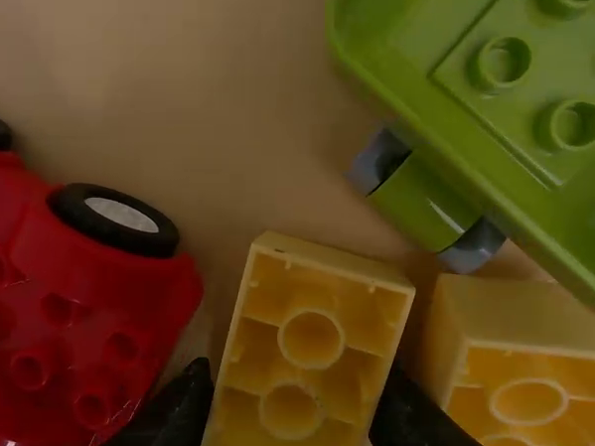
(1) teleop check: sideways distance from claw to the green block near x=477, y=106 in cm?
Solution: Right: 3.4 centimeters.
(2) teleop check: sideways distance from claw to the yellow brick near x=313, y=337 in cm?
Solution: Right: 0.5 centimeters.
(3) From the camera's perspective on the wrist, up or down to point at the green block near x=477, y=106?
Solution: Up.
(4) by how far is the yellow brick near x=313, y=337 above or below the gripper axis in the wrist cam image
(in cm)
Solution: Up: 2.1 centimeters.
